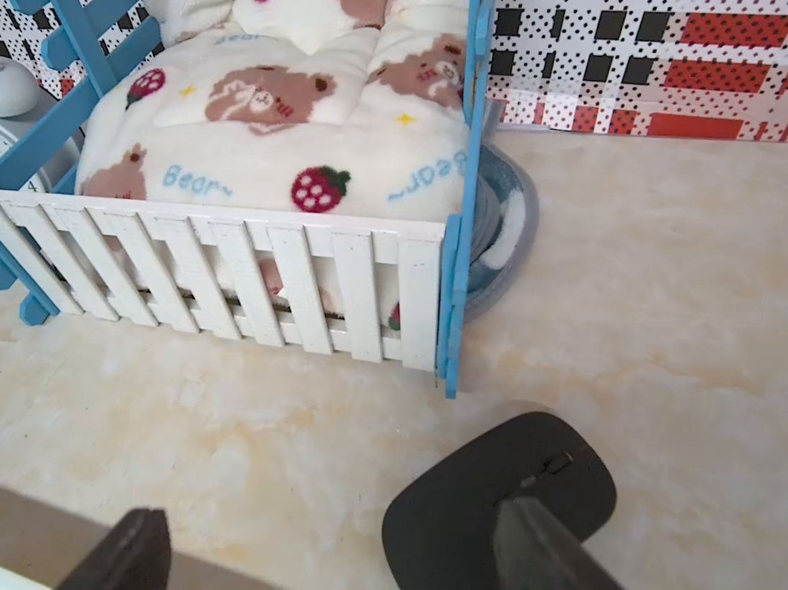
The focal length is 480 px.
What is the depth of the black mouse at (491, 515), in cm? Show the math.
Real span ≈ 11.3 cm
Opposite edges: (398, 585), (587, 444)
Span in pixels = sqrt((587 - 398)^2 + (585 - 444)^2) = 236 px
Distance from the camera = focal length * real span / span in pixels = 480 * 11.3 / 236 = 23.0 cm
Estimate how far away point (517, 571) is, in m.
0.093
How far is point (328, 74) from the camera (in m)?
0.320
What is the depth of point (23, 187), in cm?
33.8
